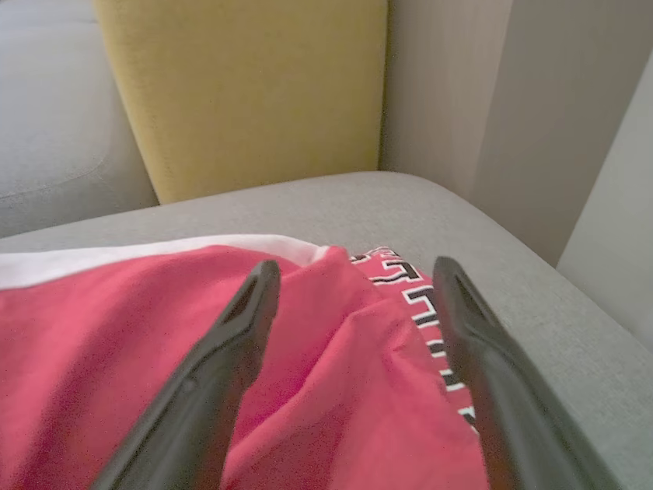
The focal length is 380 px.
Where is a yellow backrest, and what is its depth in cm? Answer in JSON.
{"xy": [242, 10], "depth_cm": 36.3}
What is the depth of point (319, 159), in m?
0.493
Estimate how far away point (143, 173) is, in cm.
50.5
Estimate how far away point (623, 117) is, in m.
0.460
